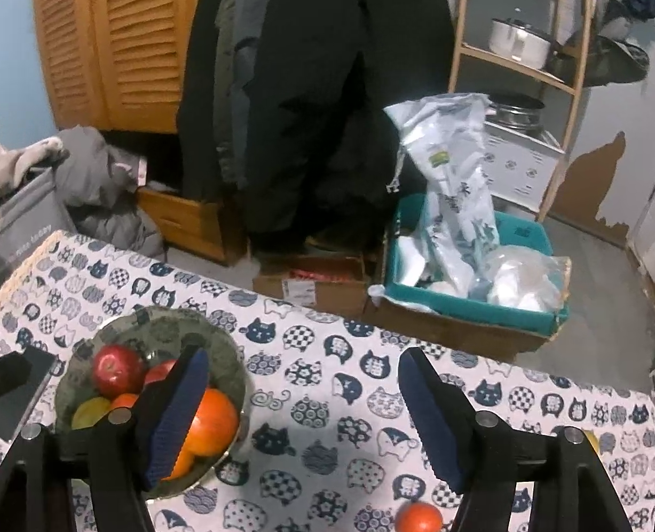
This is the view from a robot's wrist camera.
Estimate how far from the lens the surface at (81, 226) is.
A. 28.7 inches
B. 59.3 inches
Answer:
A. 28.7 inches
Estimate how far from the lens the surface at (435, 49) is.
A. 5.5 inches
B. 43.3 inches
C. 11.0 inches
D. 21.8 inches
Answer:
D. 21.8 inches
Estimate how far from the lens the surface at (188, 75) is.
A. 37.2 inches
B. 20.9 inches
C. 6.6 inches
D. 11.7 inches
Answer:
B. 20.9 inches
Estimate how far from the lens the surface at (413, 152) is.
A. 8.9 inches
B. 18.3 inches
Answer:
B. 18.3 inches
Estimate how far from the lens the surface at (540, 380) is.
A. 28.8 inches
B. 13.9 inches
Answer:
B. 13.9 inches
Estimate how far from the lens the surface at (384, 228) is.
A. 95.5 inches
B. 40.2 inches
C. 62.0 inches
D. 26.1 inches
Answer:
D. 26.1 inches
